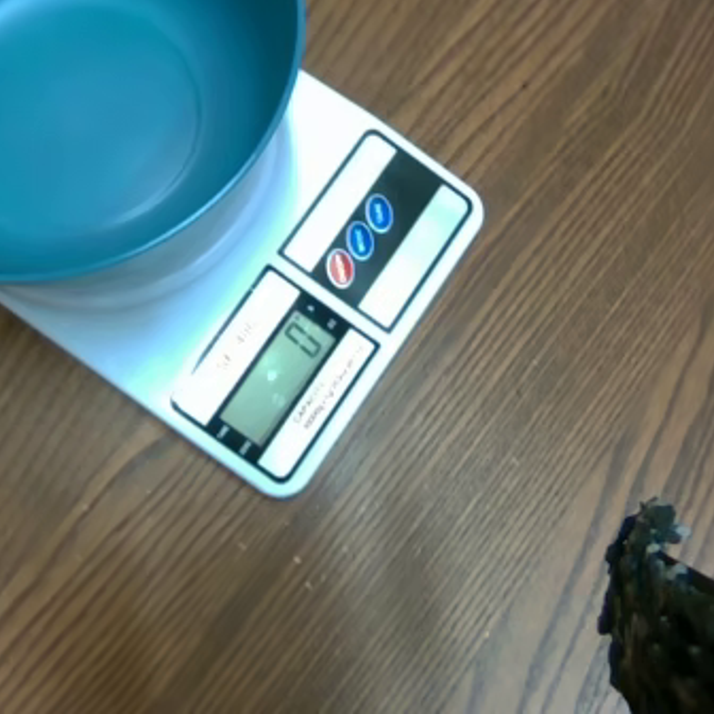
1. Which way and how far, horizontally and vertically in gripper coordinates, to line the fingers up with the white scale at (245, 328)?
The gripper should go 1.6 cm left and 4.5 cm down.
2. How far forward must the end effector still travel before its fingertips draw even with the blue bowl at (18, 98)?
20.9 cm or so.
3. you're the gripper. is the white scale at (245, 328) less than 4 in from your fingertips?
no
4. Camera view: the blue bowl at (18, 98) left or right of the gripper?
That's left.
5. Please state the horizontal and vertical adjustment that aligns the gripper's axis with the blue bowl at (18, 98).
The alignment correction needed for the blue bowl at (18, 98) in gripper coordinates is 10.5 cm left and 3.7 cm up.
